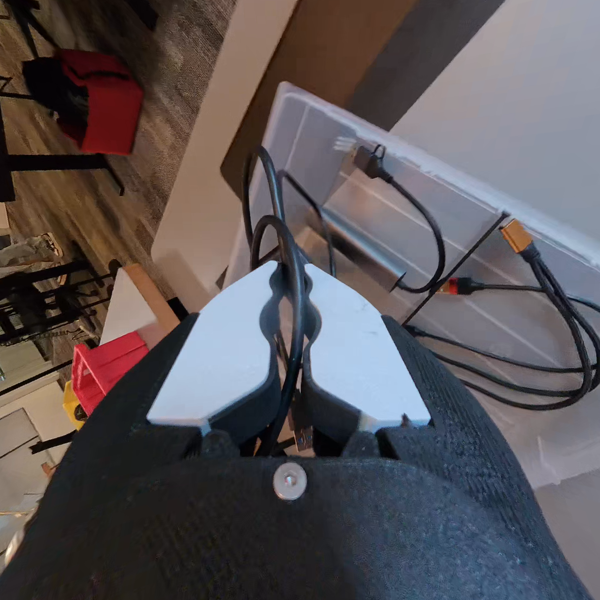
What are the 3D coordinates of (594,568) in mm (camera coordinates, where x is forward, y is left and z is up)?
(276, -265, -242)

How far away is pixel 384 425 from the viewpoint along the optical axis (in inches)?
2.56

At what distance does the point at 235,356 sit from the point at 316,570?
49 mm

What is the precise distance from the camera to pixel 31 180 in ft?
9.366

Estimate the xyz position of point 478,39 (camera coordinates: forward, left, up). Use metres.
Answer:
(0.181, -0.116, 0.172)

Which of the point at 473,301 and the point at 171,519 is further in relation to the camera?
the point at 473,301

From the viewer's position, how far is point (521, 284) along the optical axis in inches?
8.66

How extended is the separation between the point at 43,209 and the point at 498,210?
4.187 meters

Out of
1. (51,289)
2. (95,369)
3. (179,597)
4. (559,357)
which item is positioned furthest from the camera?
(51,289)

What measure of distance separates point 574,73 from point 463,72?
6.1 cm

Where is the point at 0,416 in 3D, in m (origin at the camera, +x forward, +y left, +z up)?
(4.815, 5.175, -1.989)

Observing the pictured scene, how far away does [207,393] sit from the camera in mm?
69

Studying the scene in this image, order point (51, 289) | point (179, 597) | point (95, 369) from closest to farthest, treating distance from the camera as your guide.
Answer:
1. point (179, 597)
2. point (95, 369)
3. point (51, 289)

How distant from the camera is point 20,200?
3.345 meters

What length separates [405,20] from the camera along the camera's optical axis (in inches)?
7.76

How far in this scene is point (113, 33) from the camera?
1361mm

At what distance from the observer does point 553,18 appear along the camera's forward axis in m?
0.162

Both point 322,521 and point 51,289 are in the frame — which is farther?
point 51,289

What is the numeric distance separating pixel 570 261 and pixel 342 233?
165 millimetres

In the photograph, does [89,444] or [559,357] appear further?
[559,357]

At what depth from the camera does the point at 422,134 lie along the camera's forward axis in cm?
21.9

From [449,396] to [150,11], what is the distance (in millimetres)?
1839

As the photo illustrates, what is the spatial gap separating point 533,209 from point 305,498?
0.796ft
